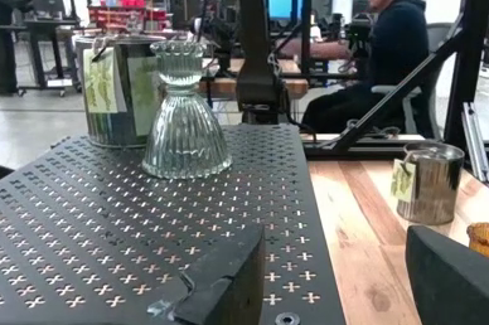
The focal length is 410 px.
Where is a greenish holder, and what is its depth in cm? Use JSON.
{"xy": [185, 111], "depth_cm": 30.2}
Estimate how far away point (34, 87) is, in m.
4.174
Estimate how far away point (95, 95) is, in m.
0.346
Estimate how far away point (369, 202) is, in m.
0.593
